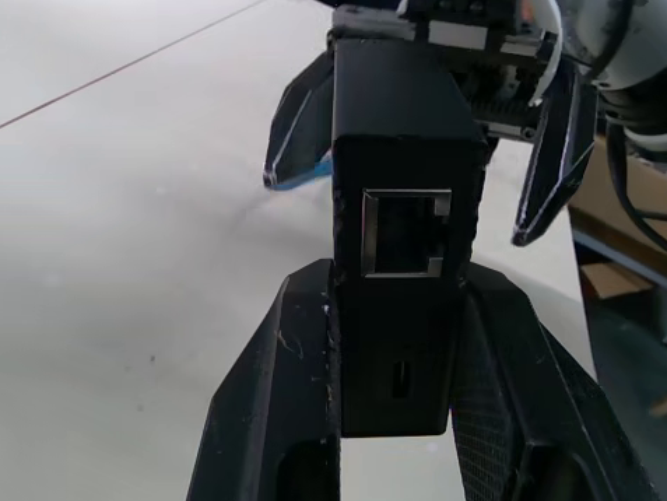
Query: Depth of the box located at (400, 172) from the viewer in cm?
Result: 7.7
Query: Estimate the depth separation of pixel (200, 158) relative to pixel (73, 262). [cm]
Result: 9.1
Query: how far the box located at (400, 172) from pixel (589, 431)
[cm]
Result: 3.9
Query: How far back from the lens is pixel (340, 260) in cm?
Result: 8.3
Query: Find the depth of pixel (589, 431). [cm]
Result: 6.2
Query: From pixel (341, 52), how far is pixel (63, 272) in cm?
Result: 19.5
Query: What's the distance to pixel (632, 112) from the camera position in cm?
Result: 27.1
